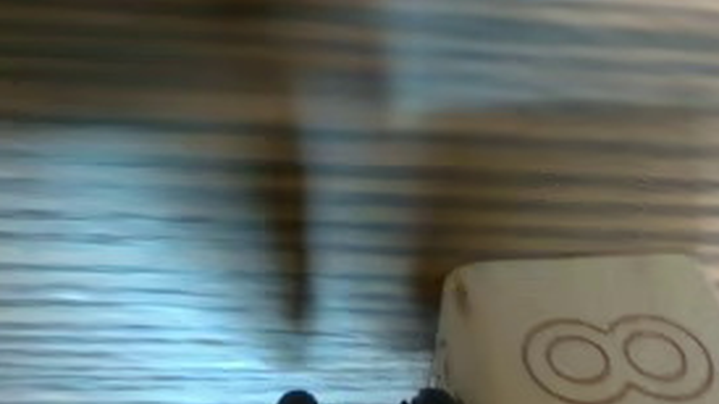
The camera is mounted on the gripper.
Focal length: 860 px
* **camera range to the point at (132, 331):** 97 millimetres.
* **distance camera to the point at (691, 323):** 93 millimetres.
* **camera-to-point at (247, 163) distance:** 84 millimetres.
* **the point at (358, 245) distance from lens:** 93 millimetres.
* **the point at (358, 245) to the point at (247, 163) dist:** 16 millimetres.
